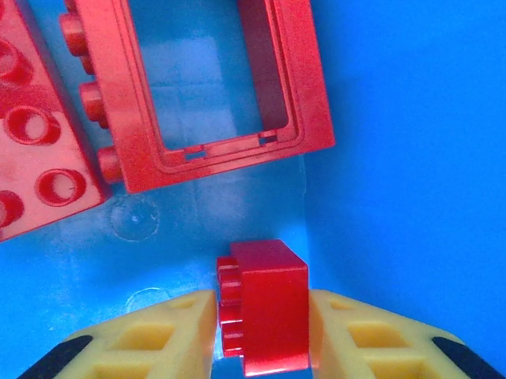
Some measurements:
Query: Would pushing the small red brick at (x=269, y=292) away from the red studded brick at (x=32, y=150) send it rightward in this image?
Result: yes
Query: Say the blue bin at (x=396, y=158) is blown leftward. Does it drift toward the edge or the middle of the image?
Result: the middle
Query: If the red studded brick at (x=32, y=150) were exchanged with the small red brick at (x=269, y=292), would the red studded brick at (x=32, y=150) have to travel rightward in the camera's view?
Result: yes
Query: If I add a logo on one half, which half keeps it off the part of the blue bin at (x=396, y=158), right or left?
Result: left
